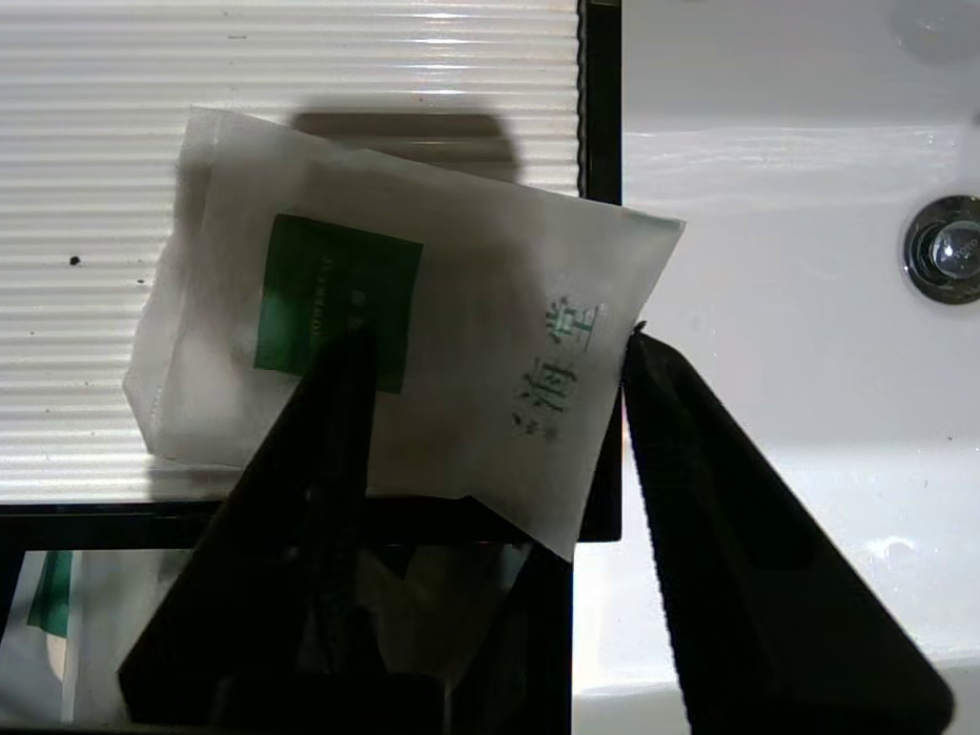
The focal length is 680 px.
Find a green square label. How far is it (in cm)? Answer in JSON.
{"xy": [340, 277], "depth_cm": 13.3}
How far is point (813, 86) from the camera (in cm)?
32.8
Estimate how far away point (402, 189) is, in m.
0.128
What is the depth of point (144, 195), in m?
0.143
